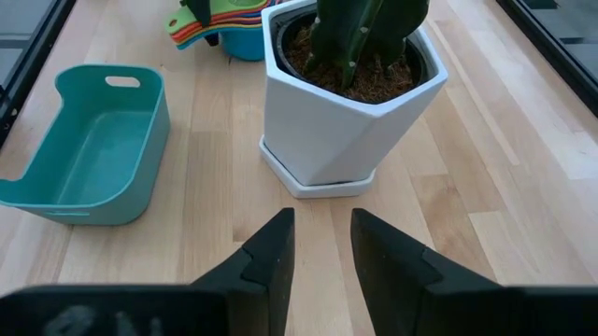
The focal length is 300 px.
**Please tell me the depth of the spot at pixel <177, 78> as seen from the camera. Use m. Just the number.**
0.38

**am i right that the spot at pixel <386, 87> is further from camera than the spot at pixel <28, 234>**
No

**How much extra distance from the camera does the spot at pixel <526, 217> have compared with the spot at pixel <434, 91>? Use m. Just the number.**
0.09

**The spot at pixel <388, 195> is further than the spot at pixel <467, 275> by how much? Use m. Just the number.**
0.25

